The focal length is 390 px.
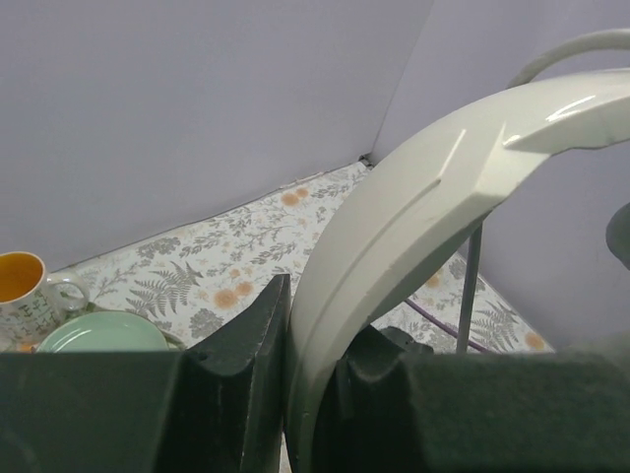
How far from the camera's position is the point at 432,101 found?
84.8 cm

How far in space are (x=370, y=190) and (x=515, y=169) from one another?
3.2 cm

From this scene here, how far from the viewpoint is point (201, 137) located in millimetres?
675

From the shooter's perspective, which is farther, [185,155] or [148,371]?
[185,155]

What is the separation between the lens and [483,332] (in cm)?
77.2

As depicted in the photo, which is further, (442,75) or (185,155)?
(442,75)

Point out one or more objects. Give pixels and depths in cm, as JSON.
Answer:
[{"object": "curved headband", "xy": [395, 227], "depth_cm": 8.0}, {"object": "mug", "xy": [20, 286], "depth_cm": 56.9}]

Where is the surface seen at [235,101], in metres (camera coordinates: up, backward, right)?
(0.238, -0.666, -0.124)

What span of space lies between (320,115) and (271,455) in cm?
80.5

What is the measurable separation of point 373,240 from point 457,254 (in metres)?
0.874

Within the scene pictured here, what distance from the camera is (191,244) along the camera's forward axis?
0.762 meters

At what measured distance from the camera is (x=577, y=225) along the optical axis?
0.700 meters

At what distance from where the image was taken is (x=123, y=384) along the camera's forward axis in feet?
0.104

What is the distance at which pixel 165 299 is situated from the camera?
0.683 metres

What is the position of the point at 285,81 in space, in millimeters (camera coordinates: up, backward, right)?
(288, -698, -39)

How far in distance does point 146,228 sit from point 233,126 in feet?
0.862

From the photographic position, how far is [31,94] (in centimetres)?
47.1

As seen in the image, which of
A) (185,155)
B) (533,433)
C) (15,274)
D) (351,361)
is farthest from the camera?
(185,155)
